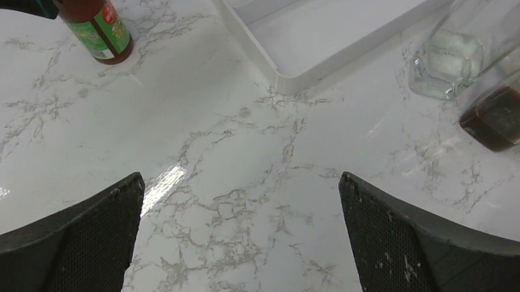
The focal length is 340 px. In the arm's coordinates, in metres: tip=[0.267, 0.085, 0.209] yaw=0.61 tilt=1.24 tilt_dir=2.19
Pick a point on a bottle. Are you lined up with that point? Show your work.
Bottle: pixel (87, 11)
Going straight down, the gripper lands at: (250, 229)
Offset right in the image ~ -0.154 m
Offset up in the image ~ 0.199 m
Image right, in the arm's axes = (cos(yaw), sin(yaw)) = (cos(0.61), sin(0.61)) = (0.820, 0.573)
Image up, in the arm's axes = (-sin(yaw), cos(yaw)) = (-0.573, 0.820)
Move = offset right * image right + offset up * image up = -0.154 * (0.820, 0.573) + 0.199 * (-0.573, 0.820) = (-0.240, 0.075) m
New position = tip + move = (0.267, 0.085) + (-0.240, 0.075) = (0.027, 0.160) m
Length of the move = sqrt((-0.240)**2 + 0.075**2) = 0.251 m
Lined up (within 0.02 m)? 0.251 >= 0.02, so no
